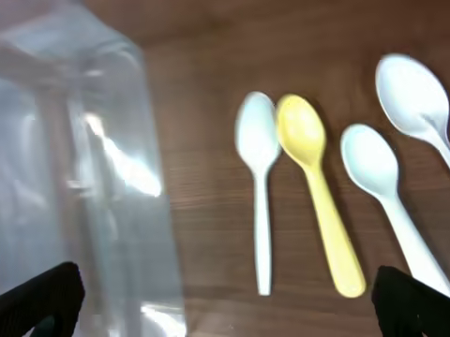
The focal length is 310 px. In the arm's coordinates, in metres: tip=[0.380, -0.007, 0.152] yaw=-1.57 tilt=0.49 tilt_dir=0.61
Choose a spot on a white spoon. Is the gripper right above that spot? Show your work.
White spoon: pixel (412, 94)
Where the gripper would land: (285, 203)
Error right in the image ≈ 0.090 m
Error up in the image ≈ 0.084 m
Image right, in the arm's axes = (cos(yaw), sin(yaw)) = (cos(-1.57), sin(-1.57)) = (0.001, -1.000)
Image up, in the arm's axes = (-sin(yaw), cos(yaw)) = (1.000, 0.001)
Move = error right × image right + error up × image up = 0.090 × (0.001, -1.000) + 0.084 × (1.000, 0.001) = (0.084, -0.090) m
New position = tip + move = (0.380, -0.007) + (0.084, -0.090) = (0.464, -0.097) m
Distance to move = √(0.084² + (-0.090)²) = 0.123 m
Lined up (within 0.02 m)? 0.123 ≥ 0.02, so no
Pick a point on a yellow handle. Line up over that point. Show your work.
Yellow handle: pixel (343, 262)
Where the gripper would land: (285, 203)
Error right in the image ≈ 0.045 m
Error up in the image ≈ -0.041 m
Image right, in the arm's axes = (cos(yaw), sin(yaw)) = (cos(-1.57), sin(-1.57)) = (0.001, -1.000)
Image up, in the arm's axes = (-sin(yaw), cos(yaw)) = (1.000, 0.001)
Move = error right × image right + error up × image up = 0.045 × (0.001, -1.000) + (-0.041) × (1.000, 0.001) = (-0.041, -0.045) m
New position = tip + move = (0.380, -0.007) + (-0.041, -0.045) = (0.339, -0.052) m
Distance to move = √((-0.041)² + (-0.045)²) = 0.061 m
Already lined up (within 0.02 m)? 0.061 ≥ 0.02, so no
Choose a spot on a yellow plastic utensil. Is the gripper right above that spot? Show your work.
Yellow plastic utensil: pixel (301, 132)
Where the gripper would land: (285, 203)
Error right in the image ≈ 0.013 m
Error up in the image ≈ 0.058 m
Image right, in the arm's axes = (cos(yaw), sin(yaw)) = (cos(-1.57), sin(-1.57)) = (0.001, -1.000)
Image up, in the arm's axes = (-sin(yaw), cos(yaw)) = (1.000, 0.001)
Move = error right × image right + error up × image up = 0.013 × (0.001, -1.000) + 0.058 × (1.000, 0.001) = (0.058, -0.013) m
New position = tip + move = (0.380, -0.007) + (0.058, -0.013) = (0.438, -0.020) m
Distance to move = √(0.058² + (-0.013)²) = 0.059 m
Lined up (within 0.02 m)? 0.059 ≥ 0.02, so no
